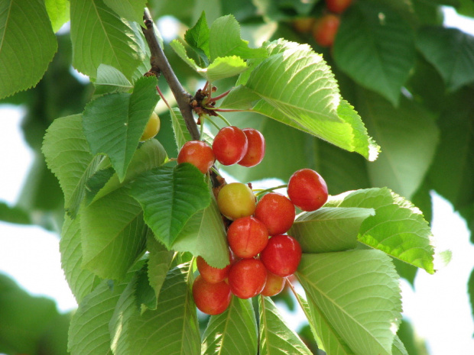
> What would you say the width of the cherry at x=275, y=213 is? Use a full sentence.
Side to side, the width of the cherry at x=275, y=213 is about 21 mm.
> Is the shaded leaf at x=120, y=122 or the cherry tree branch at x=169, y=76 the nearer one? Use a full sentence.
Of the shaded leaf at x=120, y=122 and the cherry tree branch at x=169, y=76, the shallower in depth is the shaded leaf.
